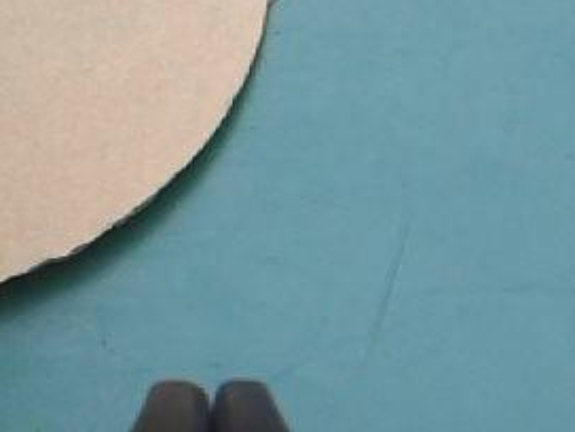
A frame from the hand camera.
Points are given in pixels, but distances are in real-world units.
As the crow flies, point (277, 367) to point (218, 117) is 6.0 cm.
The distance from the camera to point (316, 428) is 22.3 cm.
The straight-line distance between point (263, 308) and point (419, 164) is 5.2 cm.
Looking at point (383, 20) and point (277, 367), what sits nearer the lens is point (277, 367).
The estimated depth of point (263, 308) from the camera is 23.2 cm.
